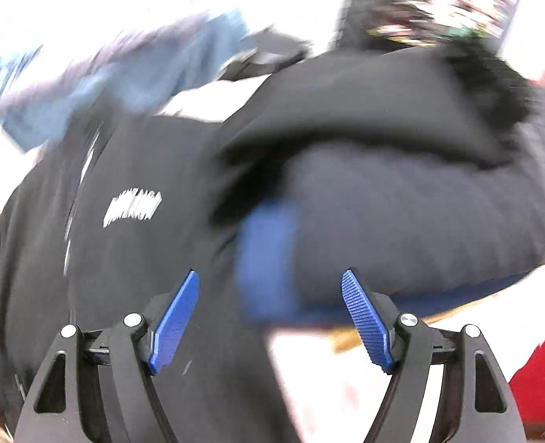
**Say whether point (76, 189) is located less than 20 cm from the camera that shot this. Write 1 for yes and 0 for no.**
0

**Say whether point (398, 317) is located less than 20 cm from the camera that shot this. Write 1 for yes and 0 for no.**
1

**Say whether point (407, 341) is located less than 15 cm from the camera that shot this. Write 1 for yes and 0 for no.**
1

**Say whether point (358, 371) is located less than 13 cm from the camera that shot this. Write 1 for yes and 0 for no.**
0

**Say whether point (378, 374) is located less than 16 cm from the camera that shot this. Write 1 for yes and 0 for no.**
0

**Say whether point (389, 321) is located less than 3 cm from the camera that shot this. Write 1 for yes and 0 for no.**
0

